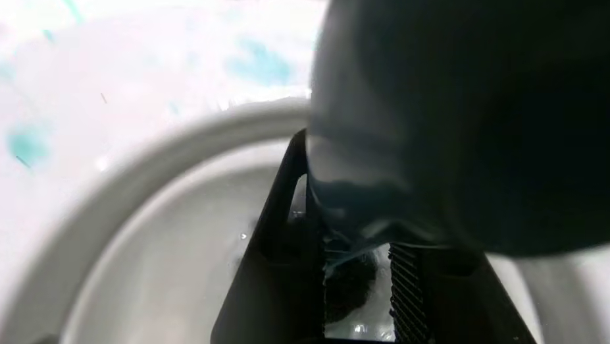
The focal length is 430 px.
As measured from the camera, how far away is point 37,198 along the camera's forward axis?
0.646ft

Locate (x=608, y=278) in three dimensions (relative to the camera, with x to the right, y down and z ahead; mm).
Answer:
(144, 51, 198)

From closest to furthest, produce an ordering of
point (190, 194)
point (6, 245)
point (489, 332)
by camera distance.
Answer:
1. point (489, 332)
2. point (6, 245)
3. point (190, 194)

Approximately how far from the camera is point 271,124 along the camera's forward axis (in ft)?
0.753

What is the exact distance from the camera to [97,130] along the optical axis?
20.1cm

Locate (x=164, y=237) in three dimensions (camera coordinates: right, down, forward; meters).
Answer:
(-0.090, 0.042, 0.276)

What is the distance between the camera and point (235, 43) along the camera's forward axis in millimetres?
203

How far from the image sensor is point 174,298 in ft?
1.006

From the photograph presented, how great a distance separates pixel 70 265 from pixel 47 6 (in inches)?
5.07

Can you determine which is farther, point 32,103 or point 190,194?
point 190,194

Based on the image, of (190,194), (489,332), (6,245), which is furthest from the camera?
(190,194)

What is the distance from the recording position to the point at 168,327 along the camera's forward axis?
0.309 m

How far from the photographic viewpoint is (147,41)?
20.3cm

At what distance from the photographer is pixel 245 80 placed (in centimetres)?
20.2

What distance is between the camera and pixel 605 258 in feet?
0.656

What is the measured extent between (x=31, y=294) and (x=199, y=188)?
0.104 m

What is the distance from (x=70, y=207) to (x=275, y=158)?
12.0 centimetres

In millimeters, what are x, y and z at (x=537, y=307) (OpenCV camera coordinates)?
(137, 80, 248)

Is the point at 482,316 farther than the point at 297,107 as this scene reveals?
No

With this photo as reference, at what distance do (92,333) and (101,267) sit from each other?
4.6 cm

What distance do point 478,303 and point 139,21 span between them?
193 mm

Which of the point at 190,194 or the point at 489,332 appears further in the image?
the point at 190,194

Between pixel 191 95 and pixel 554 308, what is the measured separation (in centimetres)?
22.1
